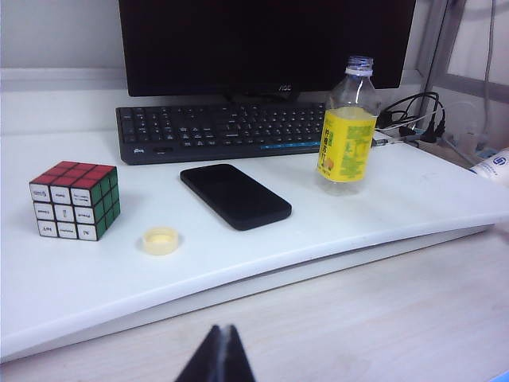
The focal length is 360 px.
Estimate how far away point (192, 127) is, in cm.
59.2
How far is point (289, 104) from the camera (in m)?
0.701
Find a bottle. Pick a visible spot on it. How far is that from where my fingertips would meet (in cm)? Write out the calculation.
Where the fingertips would meet: pixel (226, 336), depth ≈ 9.5 cm
Bottle: pixel (352, 107), depth ≈ 43.2 cm
Ahead = object depth − fingertip depth = 43.2 − 9.5 = 33.7 cm
Right of the fingertips ≈ 11.8 cm
Down from the fingertips ≈ -13.9 cm
Total distance = √(ahead² + right² + down²) = √(33.7² + 11.8² + (-13.9)²) = 38.3 cm
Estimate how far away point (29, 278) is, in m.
0.303
